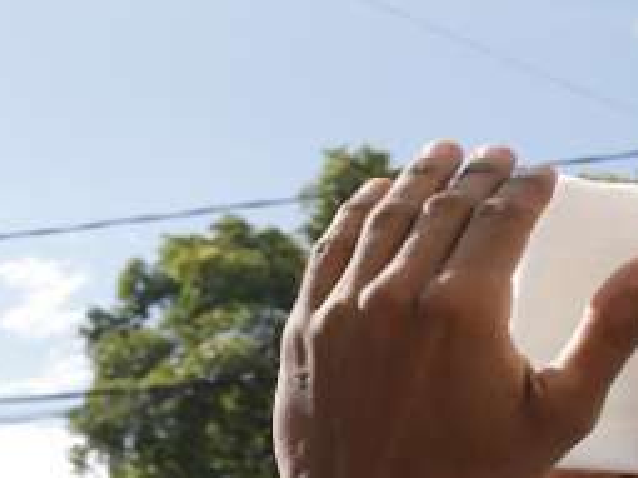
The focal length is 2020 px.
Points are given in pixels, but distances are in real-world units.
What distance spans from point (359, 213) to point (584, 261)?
633mm

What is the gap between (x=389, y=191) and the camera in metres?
1.53

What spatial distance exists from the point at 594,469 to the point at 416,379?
0.77m

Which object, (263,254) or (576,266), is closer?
(576,266)

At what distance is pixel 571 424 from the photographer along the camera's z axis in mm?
1512

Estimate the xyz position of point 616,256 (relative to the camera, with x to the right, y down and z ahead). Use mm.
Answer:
(319, 18, 2152)

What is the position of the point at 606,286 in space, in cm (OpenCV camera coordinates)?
(24, 4, 165)

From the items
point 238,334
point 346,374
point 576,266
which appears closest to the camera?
point 346,374

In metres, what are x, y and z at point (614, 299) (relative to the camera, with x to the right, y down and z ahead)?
(0.24, 0.05, 1.64)

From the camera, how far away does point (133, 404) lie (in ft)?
68.2

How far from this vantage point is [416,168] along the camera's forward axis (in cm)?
154

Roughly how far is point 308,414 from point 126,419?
1951 centimetres

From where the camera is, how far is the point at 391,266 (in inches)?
57.2

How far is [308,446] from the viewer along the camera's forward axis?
1.45 m

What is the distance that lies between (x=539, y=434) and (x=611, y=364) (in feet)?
0.41

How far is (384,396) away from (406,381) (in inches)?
0.7

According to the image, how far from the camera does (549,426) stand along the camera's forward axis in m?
1.49

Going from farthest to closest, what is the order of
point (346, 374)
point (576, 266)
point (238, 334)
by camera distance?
point (238, 334), point (576, 266), point (346, 374)

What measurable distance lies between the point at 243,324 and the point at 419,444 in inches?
754

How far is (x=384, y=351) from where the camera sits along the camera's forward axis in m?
1.42

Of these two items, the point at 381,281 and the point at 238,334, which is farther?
the point at 238,334

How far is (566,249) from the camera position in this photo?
2.14m

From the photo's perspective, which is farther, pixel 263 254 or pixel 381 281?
pixel 263 254
